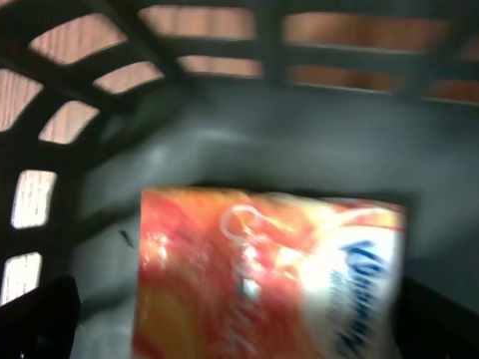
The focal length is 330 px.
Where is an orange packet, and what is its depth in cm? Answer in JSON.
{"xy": [258, 269], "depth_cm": 9.0}
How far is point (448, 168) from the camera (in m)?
0.108
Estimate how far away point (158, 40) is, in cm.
8.7
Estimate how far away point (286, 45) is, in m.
0.081
